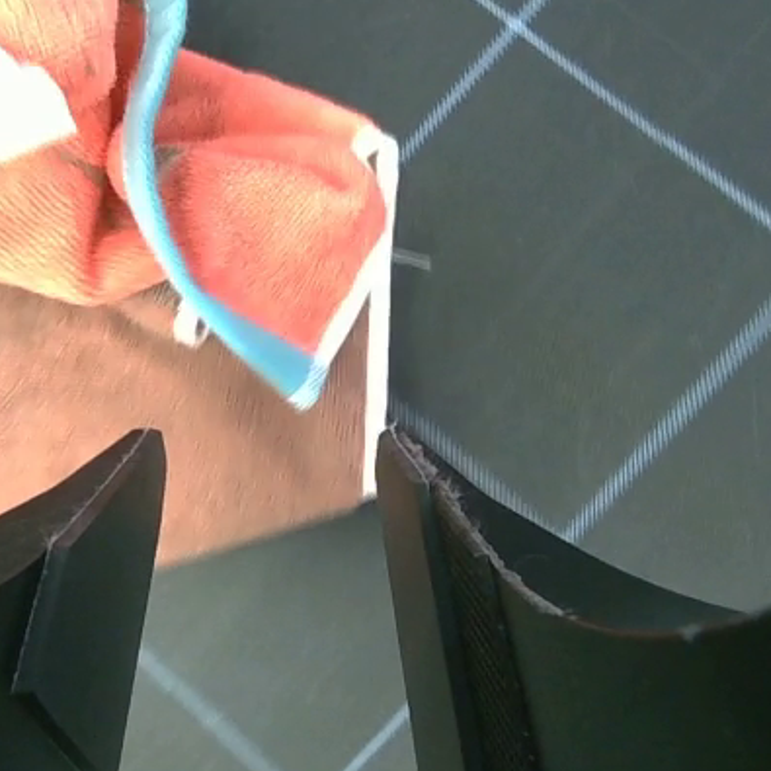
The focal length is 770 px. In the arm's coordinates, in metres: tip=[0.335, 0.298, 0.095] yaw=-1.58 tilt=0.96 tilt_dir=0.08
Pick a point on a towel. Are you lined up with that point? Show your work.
Towel: at (77, 231)
Spot straight below the gripper: (300, 445)
Gap right in the image ≈ -0.051 m
Gap up in the image ≈ 0.053 m
Image right, in the arm's axes = (cos(yaw), sin(yaw)) = (cos(-1.58), sin(-1.58)) = (-0.009, -1.000)
Image up, in the arm's axes = (-sin(yaw), cos(yaw)) = (1.000, -0.009)
Move = gap right × image right + gap up × image up = -0.051 × (-0.009, -1.000) + 0.053 × (1.000, -0.009) = (0.053, 0.051) m
New position = tip + move = (0.335, 0.298) + (0.053, 0.051) = (0.388, 0.349) m
Length of the move = √(0.053² + 0.051²) = 0.074 m
Lined up (within 0.02 m)? 0.074 ≥ 0.02, so no
